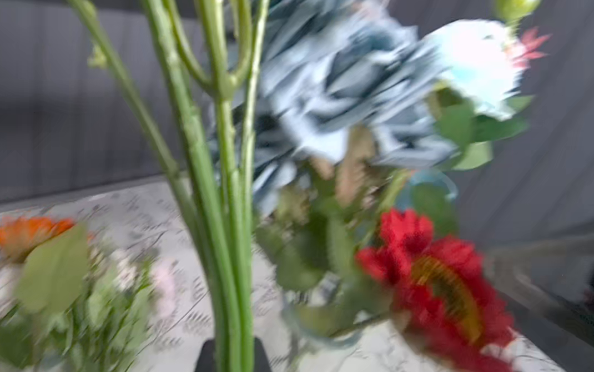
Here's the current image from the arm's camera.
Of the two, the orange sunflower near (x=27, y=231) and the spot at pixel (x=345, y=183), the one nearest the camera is the spot at pixel (x=345, y=183).
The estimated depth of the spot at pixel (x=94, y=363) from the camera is 349 millimetres.
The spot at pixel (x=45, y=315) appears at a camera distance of 331 millimetres.
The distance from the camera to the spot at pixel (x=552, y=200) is 701 millimetres.
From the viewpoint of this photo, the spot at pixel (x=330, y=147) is 186 millimetres away.
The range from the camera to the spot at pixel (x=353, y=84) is 176 millimetres.
